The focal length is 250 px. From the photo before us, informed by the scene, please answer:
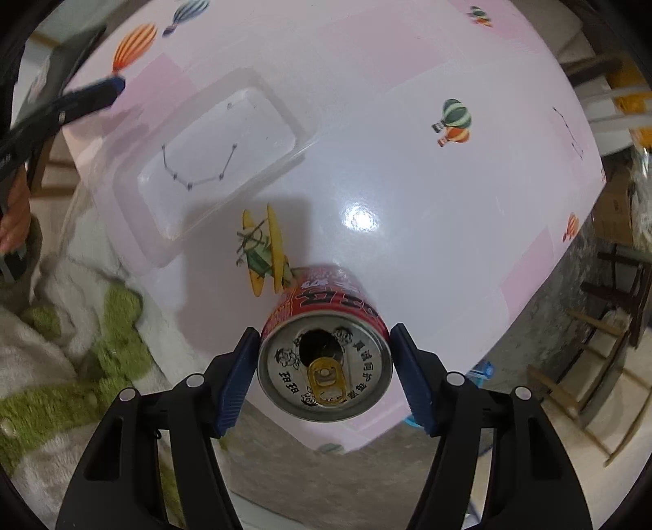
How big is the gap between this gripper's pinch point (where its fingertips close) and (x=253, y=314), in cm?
9.8

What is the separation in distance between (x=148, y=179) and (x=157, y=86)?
101mm

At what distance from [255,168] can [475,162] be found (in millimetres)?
194

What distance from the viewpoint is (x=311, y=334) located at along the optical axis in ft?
0.36

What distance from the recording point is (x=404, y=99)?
0.17 metres

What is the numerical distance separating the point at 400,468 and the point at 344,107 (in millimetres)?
1363

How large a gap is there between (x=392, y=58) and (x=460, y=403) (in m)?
0.26

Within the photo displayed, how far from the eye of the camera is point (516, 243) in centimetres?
20.4

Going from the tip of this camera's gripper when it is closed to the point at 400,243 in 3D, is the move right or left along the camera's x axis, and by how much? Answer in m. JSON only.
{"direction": "right", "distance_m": 0.062}

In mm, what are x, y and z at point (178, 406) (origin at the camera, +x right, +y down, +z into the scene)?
(-49, 46, 65)

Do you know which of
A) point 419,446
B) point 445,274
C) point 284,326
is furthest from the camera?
point 419,446

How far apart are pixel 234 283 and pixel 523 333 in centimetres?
110.3

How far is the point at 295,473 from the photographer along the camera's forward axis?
863 mm

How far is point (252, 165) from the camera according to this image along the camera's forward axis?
0.18m

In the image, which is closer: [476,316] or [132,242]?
[132,242]

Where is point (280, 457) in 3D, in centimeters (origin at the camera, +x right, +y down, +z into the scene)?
(-18.4, 78.8, 83.3)

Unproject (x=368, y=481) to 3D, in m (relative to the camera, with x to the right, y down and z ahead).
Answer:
(0.224, 1.051, 0.909)

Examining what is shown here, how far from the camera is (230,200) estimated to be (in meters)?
0.19

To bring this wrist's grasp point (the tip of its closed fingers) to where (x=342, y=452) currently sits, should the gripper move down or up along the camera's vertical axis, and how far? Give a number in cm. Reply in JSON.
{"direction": "down", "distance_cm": 17.9}

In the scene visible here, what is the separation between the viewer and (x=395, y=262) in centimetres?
20.2

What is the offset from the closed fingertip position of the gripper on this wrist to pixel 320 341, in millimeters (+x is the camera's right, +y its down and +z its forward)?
(-2, -5, -19)

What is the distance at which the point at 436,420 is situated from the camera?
6.8 cm

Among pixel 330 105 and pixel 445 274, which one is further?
pixel 445 274

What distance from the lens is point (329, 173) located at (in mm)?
185

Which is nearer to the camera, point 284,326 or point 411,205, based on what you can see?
point 284,326

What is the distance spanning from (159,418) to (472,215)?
0.837 feet

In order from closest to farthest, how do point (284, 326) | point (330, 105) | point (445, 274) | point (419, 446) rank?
point (284, 326)
point (330, 105)
point (445, 274)
point (419, 446)
